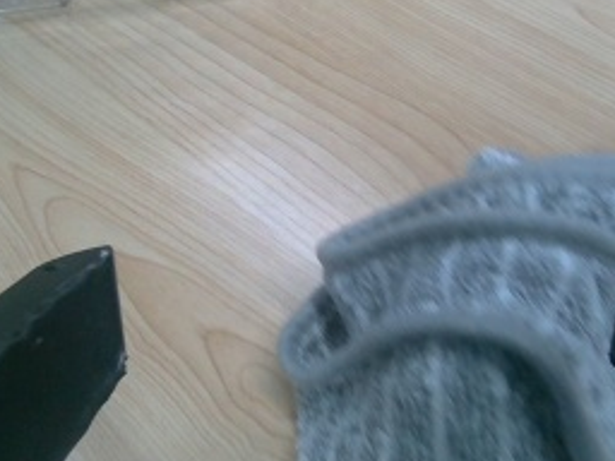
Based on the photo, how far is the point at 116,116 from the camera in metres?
0.25

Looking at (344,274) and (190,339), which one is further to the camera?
(190,339)

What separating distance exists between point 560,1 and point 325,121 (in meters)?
0.14

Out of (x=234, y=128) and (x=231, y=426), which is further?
(x=234, y=128)

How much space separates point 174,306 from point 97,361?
4.74 inches

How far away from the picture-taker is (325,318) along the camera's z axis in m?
0.17

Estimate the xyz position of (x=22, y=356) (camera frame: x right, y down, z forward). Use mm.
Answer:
(-35, 16, 65)

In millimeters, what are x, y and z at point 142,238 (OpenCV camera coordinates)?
(-68, 3, 218)

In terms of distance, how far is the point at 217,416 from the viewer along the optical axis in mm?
181

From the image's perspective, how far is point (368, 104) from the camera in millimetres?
237

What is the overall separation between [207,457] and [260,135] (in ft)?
0.44

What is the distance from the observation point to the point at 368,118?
23.3 cm

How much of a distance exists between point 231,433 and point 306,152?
0.12 m

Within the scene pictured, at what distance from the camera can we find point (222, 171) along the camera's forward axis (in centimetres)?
22.9

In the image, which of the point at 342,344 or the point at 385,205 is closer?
the point at 342,344

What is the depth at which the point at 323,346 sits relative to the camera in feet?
0.56

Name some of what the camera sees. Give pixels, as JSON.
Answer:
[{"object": "sock", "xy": [512, 308]}]

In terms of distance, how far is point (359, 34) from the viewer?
258 millimetres
